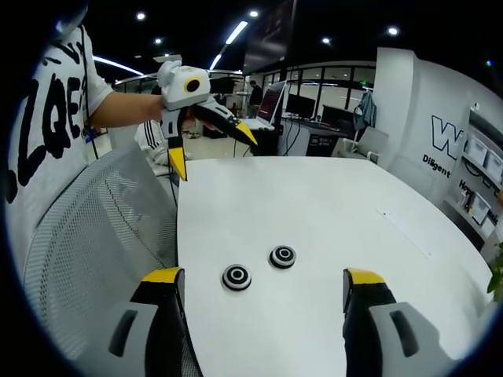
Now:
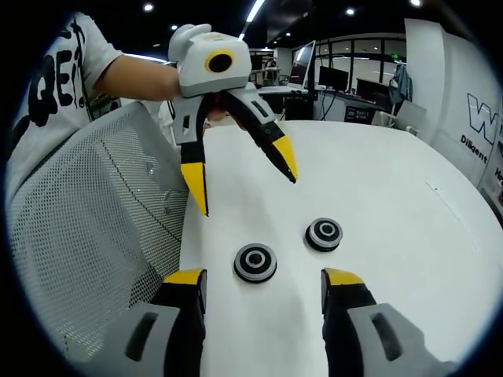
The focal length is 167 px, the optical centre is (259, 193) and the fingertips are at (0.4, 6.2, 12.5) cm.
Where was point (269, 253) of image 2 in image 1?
[246, 270]
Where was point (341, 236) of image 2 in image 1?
[295, 257]
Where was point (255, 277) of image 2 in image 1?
[237, 286]
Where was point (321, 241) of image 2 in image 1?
[281, 261]
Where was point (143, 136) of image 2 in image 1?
[138, 174]
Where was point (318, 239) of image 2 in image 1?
[278, 260]
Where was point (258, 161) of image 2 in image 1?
[228, 192]
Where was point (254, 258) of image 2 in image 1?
[236, 273]
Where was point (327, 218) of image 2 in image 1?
[285, 246]
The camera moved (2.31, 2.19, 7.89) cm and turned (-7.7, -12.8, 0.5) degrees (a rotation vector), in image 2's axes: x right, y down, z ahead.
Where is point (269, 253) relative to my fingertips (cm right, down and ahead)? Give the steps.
In image 1: (246, 270)
Lens distortion: too large to triangulate
Depth: about 16.0 cm
Right of the camera: about 1.0 cm
Down from the camera: about 6.0 cm
From the fingertips = (right, down, depth) - fingertips = (1.0, 6.0, 16.0) - (0.4, 6.2, 12.5) = (0.6, -0.2, 3.5) cm
Between the fingers? no
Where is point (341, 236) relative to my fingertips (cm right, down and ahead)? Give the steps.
In image 1: (295, 257)
Lens distortion: too large to triangulate
Depth: about 17.1 cm
Right of the camera: about 9.4 cm
Down from the camera: about 4.9 cm
From the fingertips = (right, down, depth) - fingertips = (9.4, 4.9, 17.1) - (0.4, 6.2, 12.5) = (9.0, -1.3, 4.6) cm
Between the fingers? no
